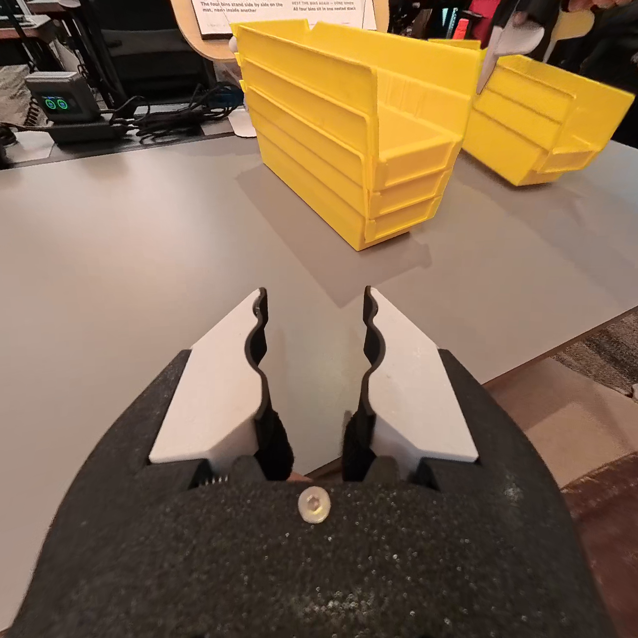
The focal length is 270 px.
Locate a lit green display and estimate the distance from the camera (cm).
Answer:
(56, 100), 44.1 cm

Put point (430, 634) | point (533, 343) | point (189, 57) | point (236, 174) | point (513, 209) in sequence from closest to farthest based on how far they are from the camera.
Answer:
point (430, 634) < point (533, 343) < point (513, 209) < point (236, 174) < point (189, 57)

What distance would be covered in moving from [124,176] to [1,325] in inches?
10.99

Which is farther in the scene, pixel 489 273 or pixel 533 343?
pixel 489 273

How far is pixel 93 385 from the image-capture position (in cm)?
20.2

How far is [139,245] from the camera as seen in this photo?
1.002 feet

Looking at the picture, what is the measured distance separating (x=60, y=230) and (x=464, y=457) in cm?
45.5

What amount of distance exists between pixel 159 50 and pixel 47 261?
1.704m

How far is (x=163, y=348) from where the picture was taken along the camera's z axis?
0.222 meters

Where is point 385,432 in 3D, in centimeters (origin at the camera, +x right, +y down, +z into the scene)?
(1.7, 2.9, 6.8)

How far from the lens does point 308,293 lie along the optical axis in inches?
10.28

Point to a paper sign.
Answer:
[276, 14]

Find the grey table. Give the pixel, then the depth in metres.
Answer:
[121,259], 0.291 metres

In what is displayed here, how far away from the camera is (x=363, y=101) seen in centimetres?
19.0

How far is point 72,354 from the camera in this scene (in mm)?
219

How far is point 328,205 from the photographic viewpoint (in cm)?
30.1

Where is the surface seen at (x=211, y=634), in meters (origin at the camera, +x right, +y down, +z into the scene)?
(-0.015, 0.043, 0.037)

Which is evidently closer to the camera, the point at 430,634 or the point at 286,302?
the point at 430,634

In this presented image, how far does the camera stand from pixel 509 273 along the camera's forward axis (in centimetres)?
27.8

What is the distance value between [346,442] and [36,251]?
0.388m
